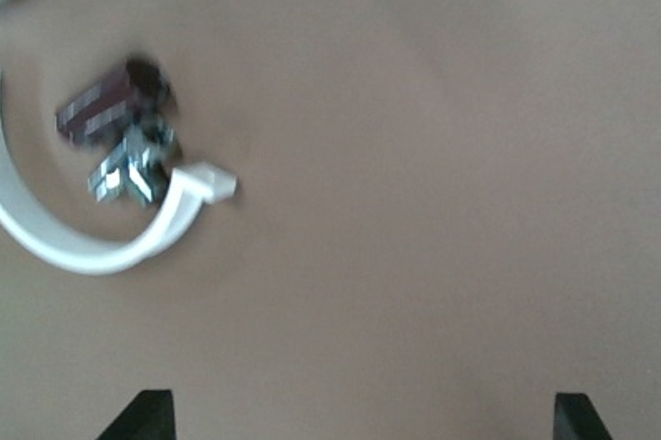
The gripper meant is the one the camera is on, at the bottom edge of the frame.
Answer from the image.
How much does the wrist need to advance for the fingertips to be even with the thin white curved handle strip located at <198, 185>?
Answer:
7.1in
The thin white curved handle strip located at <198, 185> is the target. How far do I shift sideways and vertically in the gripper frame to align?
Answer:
left: 3.9in; up: 1.8in
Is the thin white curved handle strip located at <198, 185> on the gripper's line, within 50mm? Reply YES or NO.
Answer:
NO
